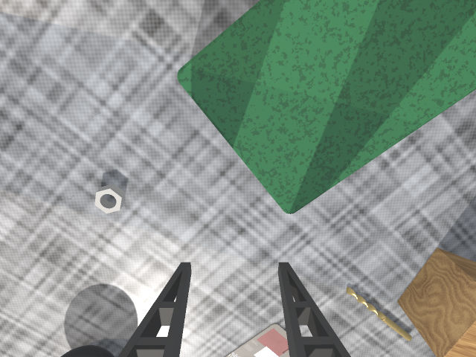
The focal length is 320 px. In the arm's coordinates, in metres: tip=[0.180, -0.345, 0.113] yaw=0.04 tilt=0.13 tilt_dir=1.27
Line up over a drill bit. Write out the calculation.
Drill bit: at (380, 314)
Where the gripper would land: (230, 210)
Offset right in the picture ≈ 0.097 m
Offset up in the picture ≈ -0.077 m
Picture right, in the arm's axes = (cos(yaw), sin(yaw)) = (cos(0.04), sin(0.04)) = (0.999, 0.040)
Picture up, in the arm's axes = (-sin(yaw), cos(yaw)) = (-0.040, 0.999)
Move = offset right * picture right + offset up * picture up = 0.097 * (0.999, 0.040) + (-0.077) * (-0.040, 0.999) = (0.100, -0.073) m
Target = tip + move = (0.180, -0.345) + (0.100, -0.073) = (0.280, -0.418) m
Length of the move = sqrt(0.100^2 + (-0.073)^2) = 0.124 m
Lined up already (within 0.02 m)? 0.124 >= 0.02, so no
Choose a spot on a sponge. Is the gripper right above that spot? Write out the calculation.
Sponge: at (330, 84)
Where the gripper would land: (230, 210)
Offset right in the picture ≈ 0.035 m
Offset up in the picture ≈ 0.072 m
Picture right, in the arm's axes = (cos(yaw), sin(yaw)) = (cos(0.04), sin(0.04)) = (0.999, 0.040)
Picture up, in the arm's axes = (-sin(yaw), cos(yaw)) = (-0.040, 0.999)
Move = offset right * picture right + offset up * picture up = 0.035 * (0.999, 0.040) + 0.072 * (-0.040, 0.999) = (0.032, 0.073) m
Target = tip + move = (0.180, -0.345) + (0.032, 0.073) = (0.212, -0.272) m
Length of the move = sqrt(0.032^2 + 0.073^2) = 0.080 m
Lined up (within 0.02 m)? 0.080 >= 0.02, so no
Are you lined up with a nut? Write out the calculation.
Nut: at (106, 204)
Where the gripper would land: (230, 210)
Offset right in the picture ≈ -0.066 m
Offset up in the picture ≈ 0.007 m
Picture right, in the arm's axes = (cos(yaw), sin(yaw)) = (cos(0.04), sin(0.04)) = (0.999, 0.040)
Picture up, in the arm's axes = (-sin(yaw), cos(yaw)) = (-0.040, 0.999)
Move = offset right * picture right + offset up * picture up = -0.066 * (0.999, 0.040) + 0.007 * (-0.040, 0.999) = (-0.066, 0.004) m
Target = tip + move = (0.180, -0.345) + (-0.066, 0.004) = (0.114, -0.341) m
Length of the move = sqrt((-0.066)^2 + 0.004^2) = 0.066 m
Lined up (within 0.02 m)? 0.066 >= 0.02, so no
